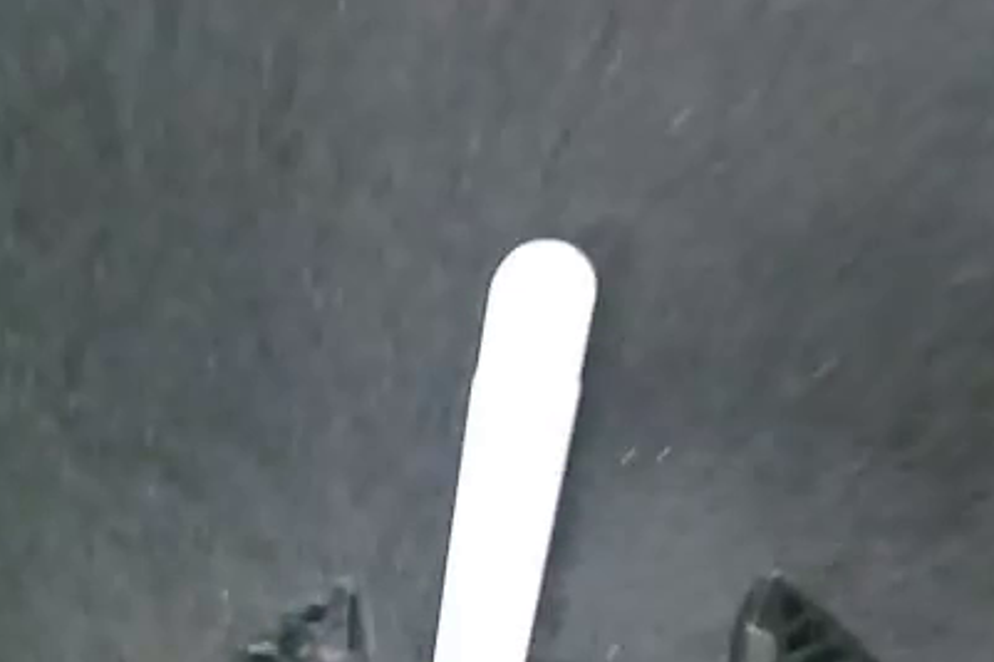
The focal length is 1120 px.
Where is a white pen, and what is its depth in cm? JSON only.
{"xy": [494, 638], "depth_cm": 15.9}
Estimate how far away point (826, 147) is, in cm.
12.4
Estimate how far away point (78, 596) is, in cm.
16.2
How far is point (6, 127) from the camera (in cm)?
12.8
